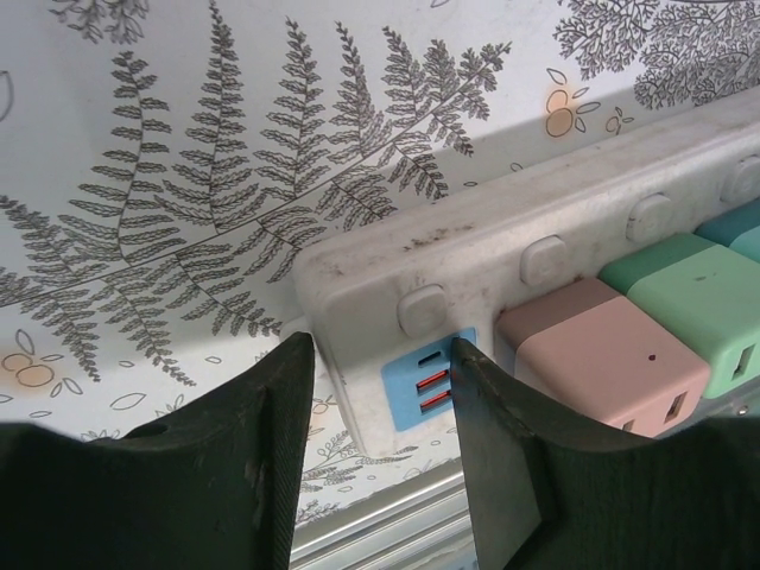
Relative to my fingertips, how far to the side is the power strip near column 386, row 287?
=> Right 2 millimetres.
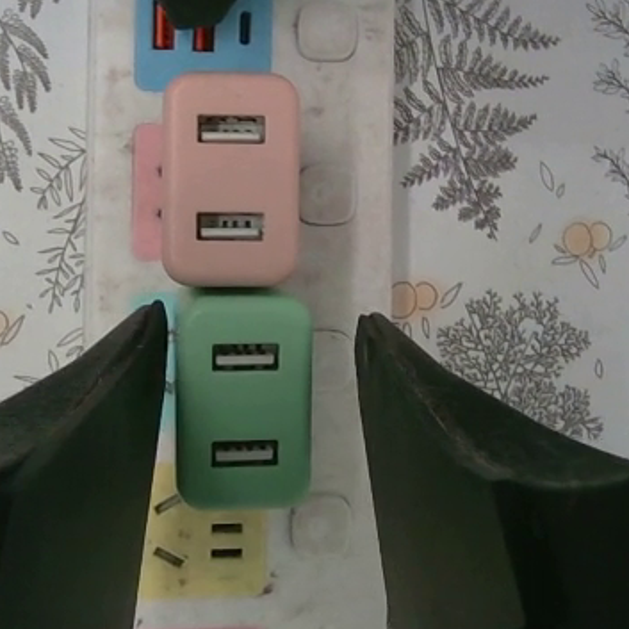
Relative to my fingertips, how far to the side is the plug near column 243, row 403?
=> Left 3 millimetres.
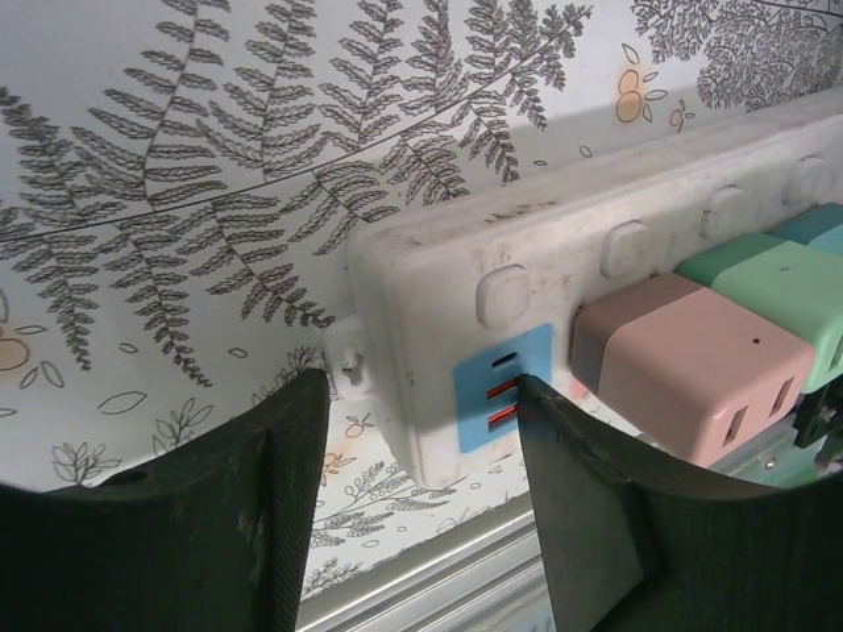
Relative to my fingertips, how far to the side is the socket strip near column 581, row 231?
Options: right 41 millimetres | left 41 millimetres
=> right 41 millimetres
